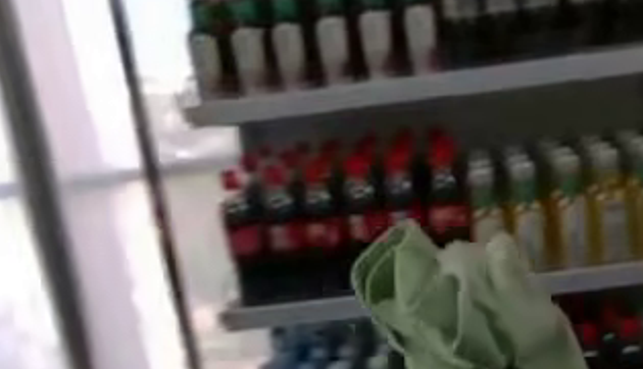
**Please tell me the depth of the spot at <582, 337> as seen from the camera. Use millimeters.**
1102 millimeters.

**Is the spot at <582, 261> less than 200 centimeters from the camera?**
Yes.

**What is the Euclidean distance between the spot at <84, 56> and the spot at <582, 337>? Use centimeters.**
143.5 centimeters.

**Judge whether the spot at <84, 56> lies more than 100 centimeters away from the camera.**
Yes.

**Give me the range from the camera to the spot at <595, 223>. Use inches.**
42.9 inches.

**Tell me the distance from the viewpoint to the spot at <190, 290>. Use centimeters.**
185.9 centimeters.

